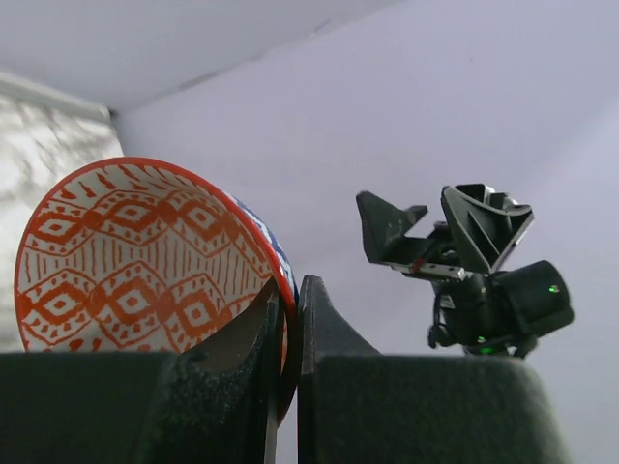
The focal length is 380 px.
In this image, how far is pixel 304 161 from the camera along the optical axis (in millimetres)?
682

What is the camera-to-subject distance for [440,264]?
1.242 ft

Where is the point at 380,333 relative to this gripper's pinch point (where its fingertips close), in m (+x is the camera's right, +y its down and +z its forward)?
(0.131, 0.158, 0.548)

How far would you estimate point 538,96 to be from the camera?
606 millimetres

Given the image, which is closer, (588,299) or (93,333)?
(93,333)

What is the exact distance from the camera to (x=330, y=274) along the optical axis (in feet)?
2.296

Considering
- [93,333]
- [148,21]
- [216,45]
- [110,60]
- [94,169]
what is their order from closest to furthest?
[94,169]
[93,333]
[148,21]
[110,60]
[216,45]

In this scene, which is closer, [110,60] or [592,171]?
[110,60]

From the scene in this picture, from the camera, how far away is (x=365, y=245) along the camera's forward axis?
406 millimetres

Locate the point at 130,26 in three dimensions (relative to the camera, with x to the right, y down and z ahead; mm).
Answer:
(-234, -269, 479)

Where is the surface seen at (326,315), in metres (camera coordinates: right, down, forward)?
(0.004, 0.021, 0.100)

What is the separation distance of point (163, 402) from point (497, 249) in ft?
1.150

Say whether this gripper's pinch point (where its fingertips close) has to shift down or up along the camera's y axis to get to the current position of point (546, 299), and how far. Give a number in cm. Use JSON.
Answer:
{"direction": "down", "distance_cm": 4.6}

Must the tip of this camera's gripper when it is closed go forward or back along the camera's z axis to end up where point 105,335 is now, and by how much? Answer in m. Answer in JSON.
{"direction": "forward", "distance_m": 0.020}

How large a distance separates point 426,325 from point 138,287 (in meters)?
0.598

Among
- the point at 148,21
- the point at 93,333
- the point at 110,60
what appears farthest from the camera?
the point at 110,60

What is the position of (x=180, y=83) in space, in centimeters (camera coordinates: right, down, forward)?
(-23.7, -27.4, 67.3)

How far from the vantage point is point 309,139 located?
676 millimetres

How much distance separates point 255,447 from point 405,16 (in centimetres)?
71.3

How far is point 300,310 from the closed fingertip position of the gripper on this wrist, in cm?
4.2

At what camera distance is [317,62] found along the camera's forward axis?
0.659 metres

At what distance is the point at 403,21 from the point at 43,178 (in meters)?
0.596

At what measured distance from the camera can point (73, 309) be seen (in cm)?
16.4

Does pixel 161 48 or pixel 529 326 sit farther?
pixel 161 48

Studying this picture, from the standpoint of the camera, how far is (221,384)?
0.142 ft

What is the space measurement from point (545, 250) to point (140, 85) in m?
0.732

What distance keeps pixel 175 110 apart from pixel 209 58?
5.19 inches
